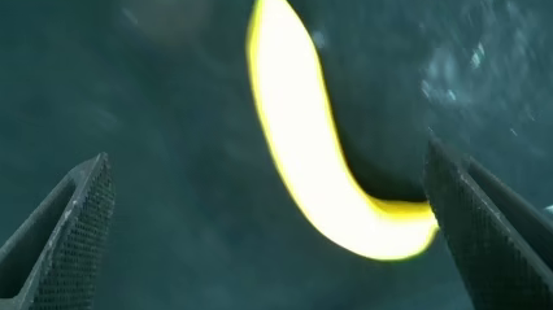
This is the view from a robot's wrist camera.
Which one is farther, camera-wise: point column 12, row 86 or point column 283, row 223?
Point column 283, row 223.
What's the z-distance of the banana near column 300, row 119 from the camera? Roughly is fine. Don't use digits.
Eight inches.
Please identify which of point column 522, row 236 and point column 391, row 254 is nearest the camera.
Point column 522, row 236.
